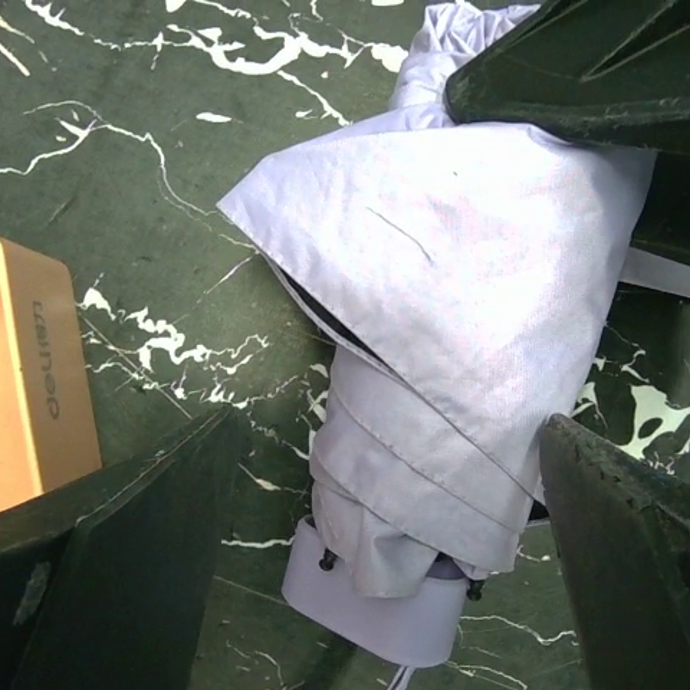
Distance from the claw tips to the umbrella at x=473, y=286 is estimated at 3.9 cm.
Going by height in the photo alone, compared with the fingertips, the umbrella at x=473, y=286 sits higher.
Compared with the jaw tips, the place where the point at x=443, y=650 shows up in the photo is lower.
